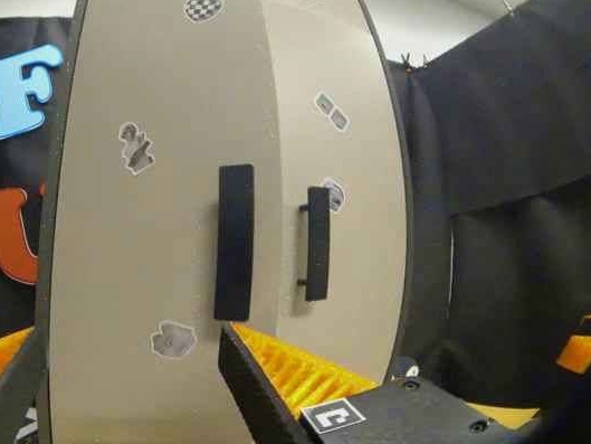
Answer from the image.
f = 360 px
(1) Please tell me the depth of point x=264, y=341 as seen from the camera. Tell me briefly.
Solution: 145 mm from the camera.
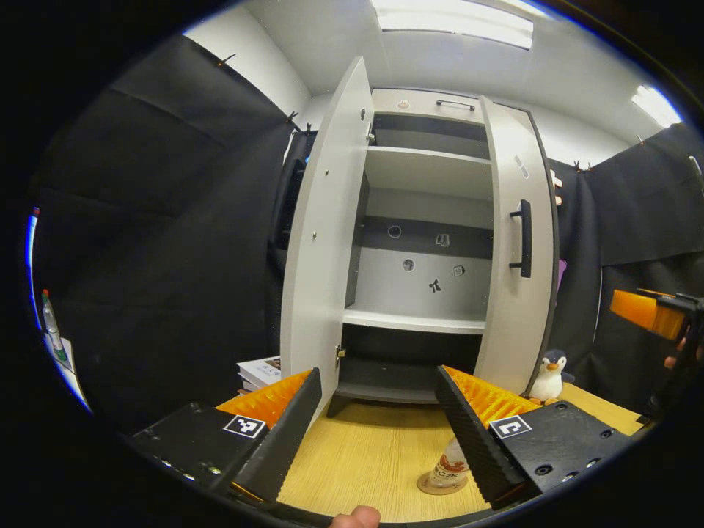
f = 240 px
(2) Please tell me the depth of point x=437, y=426 as seen from the camera. Tell me briefly.
Solution: 454 mm from the camera.
